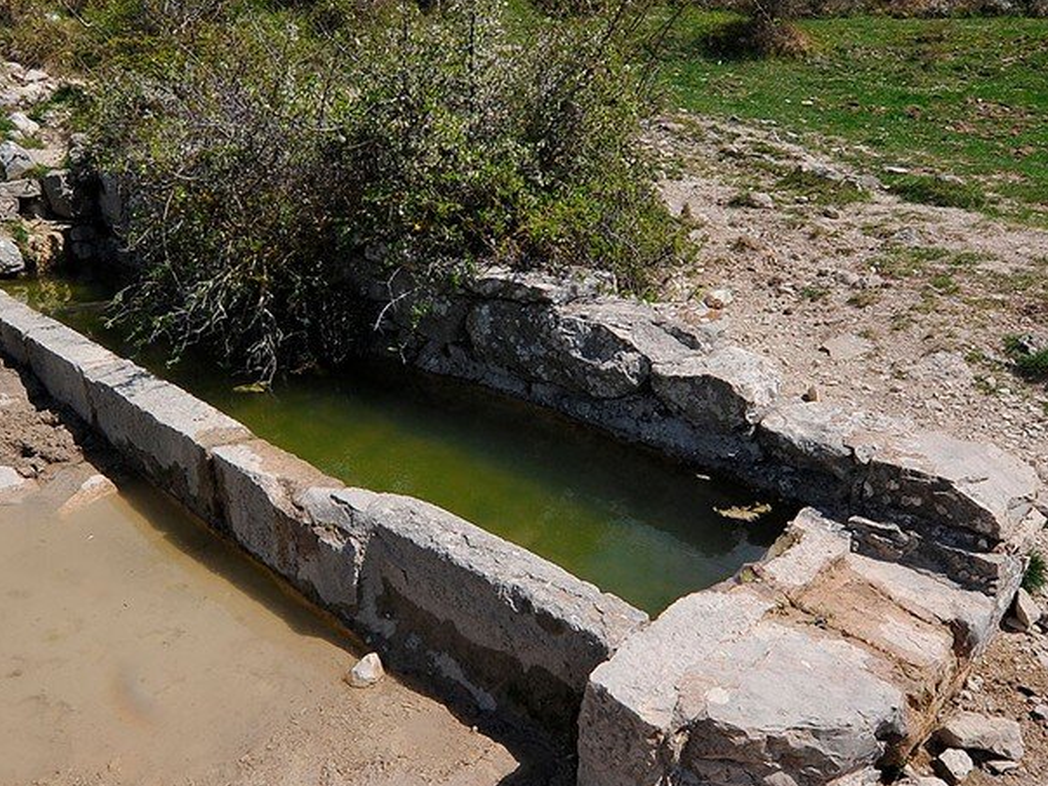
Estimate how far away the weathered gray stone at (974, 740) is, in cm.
318.9
